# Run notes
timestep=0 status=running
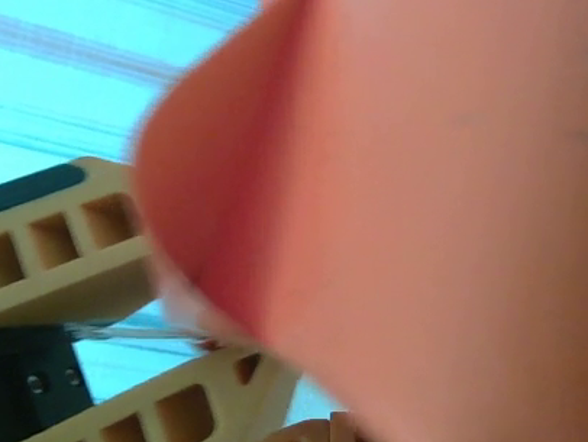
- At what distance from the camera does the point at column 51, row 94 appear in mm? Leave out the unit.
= 667
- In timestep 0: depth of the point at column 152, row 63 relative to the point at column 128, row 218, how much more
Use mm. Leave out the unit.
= 557
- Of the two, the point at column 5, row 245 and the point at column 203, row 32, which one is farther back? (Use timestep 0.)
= point at column 203, row 32
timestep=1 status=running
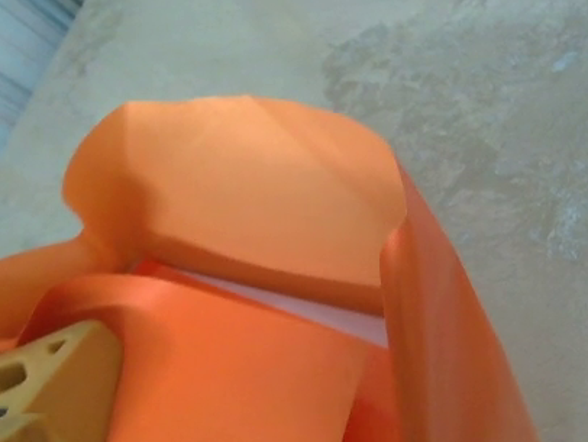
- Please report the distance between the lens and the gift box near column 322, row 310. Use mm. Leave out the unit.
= 161
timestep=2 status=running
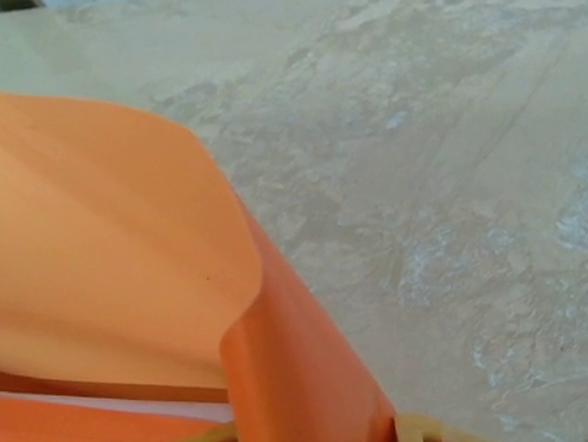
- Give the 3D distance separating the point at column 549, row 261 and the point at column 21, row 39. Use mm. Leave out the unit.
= 481
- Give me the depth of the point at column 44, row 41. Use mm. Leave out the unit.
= 508
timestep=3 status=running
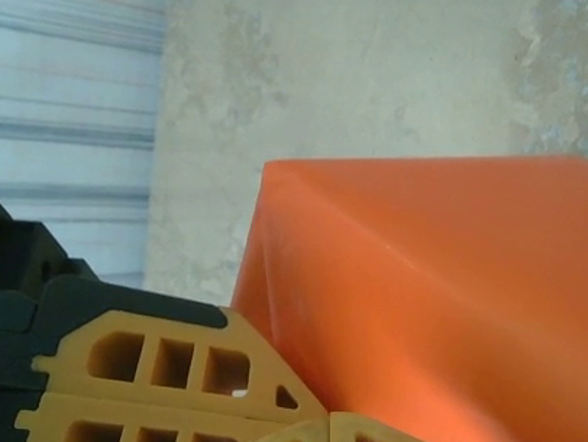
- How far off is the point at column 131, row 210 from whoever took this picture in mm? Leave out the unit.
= 732
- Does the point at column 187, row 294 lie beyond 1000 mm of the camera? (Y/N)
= N
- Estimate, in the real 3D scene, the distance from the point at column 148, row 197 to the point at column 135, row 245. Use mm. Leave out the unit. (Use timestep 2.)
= 7
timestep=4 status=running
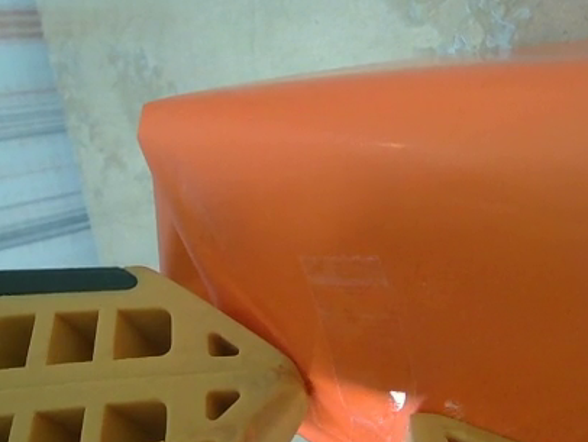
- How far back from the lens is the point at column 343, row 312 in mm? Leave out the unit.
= 90
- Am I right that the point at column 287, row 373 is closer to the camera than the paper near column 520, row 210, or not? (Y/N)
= N
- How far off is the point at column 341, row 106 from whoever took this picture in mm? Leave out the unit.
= 83
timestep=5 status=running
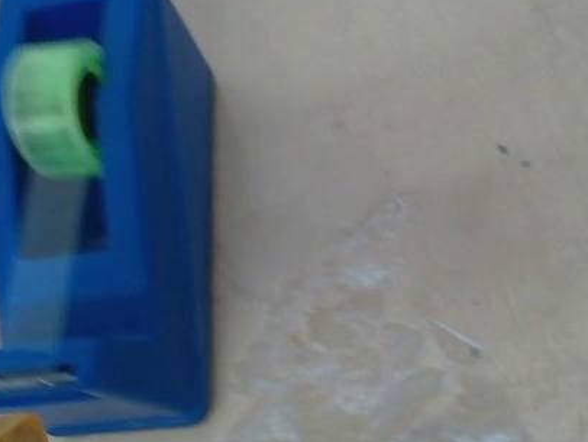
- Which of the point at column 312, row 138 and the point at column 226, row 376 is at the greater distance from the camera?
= point at column 312, row 138
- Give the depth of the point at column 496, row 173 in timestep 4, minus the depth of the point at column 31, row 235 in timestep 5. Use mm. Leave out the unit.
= -115
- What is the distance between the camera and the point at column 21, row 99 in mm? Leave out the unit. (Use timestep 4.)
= 643
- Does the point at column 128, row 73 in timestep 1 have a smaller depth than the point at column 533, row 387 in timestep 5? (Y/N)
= N
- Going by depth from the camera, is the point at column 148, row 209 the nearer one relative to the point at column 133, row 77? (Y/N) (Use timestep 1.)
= Y
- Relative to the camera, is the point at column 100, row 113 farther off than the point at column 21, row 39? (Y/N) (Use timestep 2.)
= N
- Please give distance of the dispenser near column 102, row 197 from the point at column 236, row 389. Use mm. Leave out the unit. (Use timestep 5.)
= 82
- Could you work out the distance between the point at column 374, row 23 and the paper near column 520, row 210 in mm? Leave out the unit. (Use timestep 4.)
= 227
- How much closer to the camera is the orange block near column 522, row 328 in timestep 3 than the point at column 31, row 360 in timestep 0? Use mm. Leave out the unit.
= 58
